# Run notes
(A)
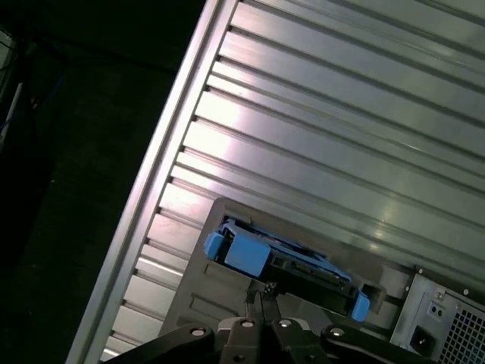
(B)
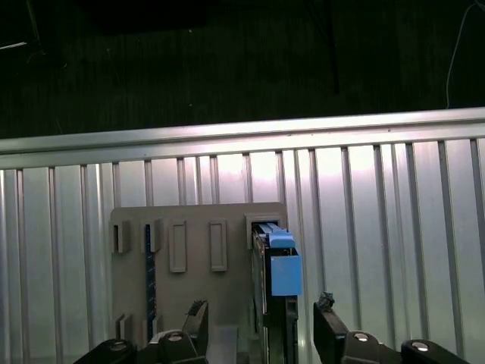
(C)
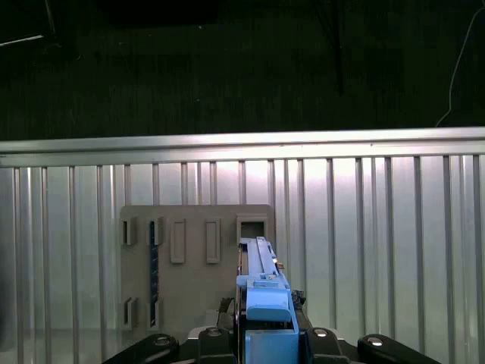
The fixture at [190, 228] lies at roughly 27.6 centimetres from the camera.
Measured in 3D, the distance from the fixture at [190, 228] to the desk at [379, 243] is 18.0 centimetres.
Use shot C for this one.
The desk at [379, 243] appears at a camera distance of 28.6 centimetres.
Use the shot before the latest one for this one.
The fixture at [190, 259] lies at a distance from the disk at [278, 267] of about 17.4 centimetres.
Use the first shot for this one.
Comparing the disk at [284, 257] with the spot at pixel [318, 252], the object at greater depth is the spot at pixel [318, 252].
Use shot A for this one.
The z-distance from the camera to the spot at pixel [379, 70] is 36.3 centimetres.
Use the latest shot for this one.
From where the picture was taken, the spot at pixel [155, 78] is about 108.5 centimetres away.
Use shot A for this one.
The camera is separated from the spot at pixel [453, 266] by 36.1 centimetres.
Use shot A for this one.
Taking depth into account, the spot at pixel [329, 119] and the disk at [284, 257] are 21.6 centimetres apart.
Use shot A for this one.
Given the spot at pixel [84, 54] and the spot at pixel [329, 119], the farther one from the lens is the spot at pixel [84, 54].
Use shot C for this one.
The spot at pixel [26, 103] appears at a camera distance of 109.7 centimetres.
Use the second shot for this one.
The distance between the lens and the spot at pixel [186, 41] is 119.7 centimetres.
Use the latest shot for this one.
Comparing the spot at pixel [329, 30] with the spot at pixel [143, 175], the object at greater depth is the spot at pixel [329, 30].
